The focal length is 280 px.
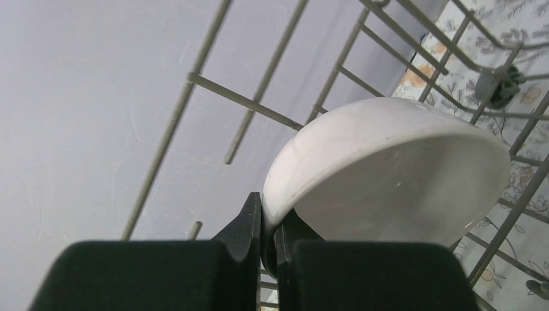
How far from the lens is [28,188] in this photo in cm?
31.7

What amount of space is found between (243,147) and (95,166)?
7.10 inches

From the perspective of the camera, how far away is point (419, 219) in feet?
0.520

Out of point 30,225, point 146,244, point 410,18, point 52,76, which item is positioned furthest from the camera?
point 410,18

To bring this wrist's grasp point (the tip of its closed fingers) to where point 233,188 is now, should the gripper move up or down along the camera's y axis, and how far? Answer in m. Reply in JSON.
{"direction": "down", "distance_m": 0.024}

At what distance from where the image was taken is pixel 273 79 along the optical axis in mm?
361

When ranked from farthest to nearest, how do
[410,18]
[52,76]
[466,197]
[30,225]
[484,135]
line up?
1. [410,18]
2. [30,225]
3. [52,76]
4. [466,197]
5. [484,135]

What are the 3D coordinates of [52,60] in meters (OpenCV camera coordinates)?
(-0.230, -0.101, 0.283)

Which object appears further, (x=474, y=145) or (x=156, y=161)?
(x=156, y=161)

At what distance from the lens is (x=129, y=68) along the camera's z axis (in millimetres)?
307

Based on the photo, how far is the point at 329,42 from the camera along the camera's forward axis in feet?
1.203

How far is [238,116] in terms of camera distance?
364 mm

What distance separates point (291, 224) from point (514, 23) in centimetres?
31.5

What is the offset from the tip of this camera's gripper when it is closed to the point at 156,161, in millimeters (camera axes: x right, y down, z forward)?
(-64, -17, 5)

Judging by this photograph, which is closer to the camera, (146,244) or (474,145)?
(146,244)

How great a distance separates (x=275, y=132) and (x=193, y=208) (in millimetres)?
156

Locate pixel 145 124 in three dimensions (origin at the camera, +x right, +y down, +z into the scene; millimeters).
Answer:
(-156, -41, 332)

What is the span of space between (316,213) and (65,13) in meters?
0.312

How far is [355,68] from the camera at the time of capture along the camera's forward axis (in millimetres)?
390

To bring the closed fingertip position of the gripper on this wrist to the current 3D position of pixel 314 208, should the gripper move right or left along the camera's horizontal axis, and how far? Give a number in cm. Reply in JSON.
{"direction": "right", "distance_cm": 2.5}

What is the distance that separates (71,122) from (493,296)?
0.425 meters

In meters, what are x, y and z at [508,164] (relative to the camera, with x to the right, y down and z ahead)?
(0.093, 0.002, 0.110)

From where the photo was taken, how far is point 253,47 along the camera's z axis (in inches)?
13.40

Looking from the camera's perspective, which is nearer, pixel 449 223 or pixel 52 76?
pixel 449 223

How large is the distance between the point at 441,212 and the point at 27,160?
401 millimetres

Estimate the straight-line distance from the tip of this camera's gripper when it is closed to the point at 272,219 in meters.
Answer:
0.051

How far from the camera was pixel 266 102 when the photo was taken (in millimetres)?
369
